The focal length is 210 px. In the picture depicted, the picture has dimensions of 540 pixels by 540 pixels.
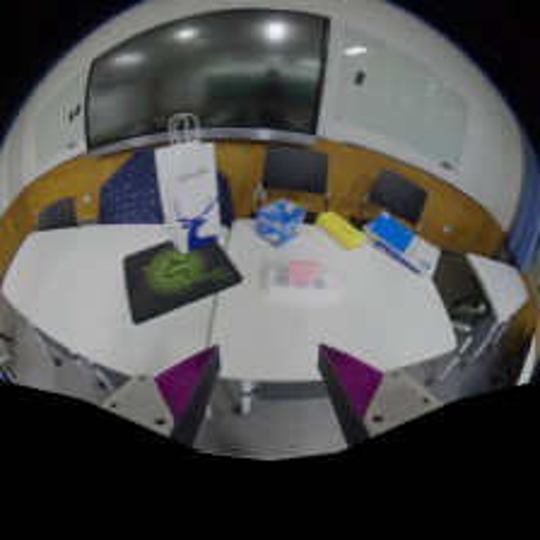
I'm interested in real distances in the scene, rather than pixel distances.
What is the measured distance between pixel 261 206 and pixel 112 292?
1.464m

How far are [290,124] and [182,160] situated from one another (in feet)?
3.676

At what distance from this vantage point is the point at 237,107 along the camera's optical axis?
1.062 meters

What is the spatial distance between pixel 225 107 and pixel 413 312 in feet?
4.894

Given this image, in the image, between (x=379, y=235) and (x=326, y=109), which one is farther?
(x=326, y=109)

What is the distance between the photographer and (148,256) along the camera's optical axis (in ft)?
1.748

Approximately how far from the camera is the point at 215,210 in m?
0.549

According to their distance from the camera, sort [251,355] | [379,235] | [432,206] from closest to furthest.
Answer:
[251,355]
[379,235]
[432,206]

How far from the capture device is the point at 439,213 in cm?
170.4

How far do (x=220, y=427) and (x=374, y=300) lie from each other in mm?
963

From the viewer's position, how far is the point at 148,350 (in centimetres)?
35.7

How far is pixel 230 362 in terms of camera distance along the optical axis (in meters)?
0.373

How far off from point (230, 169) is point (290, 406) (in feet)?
5.472

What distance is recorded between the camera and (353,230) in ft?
2.160

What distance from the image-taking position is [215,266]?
53.8cm

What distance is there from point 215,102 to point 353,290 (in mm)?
1380

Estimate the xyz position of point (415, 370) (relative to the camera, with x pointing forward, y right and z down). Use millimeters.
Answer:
(1198, 1139, 791)

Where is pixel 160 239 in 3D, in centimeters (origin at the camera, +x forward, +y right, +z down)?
(59.2, -34.4, -9.1)

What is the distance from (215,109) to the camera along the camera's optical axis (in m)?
1.061

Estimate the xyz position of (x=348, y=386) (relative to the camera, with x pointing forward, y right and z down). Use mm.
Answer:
(97, 43, 65)

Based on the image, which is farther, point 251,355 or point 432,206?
point 432,206

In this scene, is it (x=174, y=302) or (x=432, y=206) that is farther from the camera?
(x=432, y=206)

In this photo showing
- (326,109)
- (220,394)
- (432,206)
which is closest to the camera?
(220,394)
